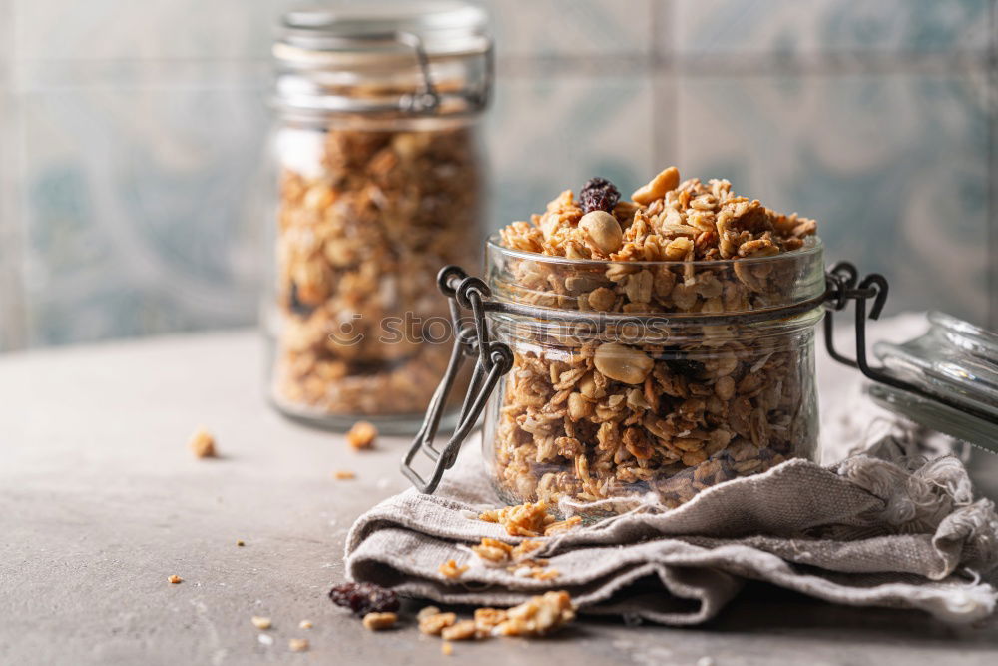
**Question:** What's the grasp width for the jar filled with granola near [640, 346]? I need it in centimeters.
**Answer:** Approximately 8.8 centimeters.

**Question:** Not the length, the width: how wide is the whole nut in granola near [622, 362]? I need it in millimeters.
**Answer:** 9 millimeters, roughly.

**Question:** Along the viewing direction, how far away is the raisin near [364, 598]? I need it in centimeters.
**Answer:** 46.7 centimeters or so.

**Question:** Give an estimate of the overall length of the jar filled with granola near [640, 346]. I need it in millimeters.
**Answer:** It measures roughly 125 millimeters.

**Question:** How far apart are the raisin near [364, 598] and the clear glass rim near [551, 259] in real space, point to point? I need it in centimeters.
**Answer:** Around 10.3 centimeters, point to point.

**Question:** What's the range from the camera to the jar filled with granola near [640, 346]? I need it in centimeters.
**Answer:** Around 48.2 centimeters.

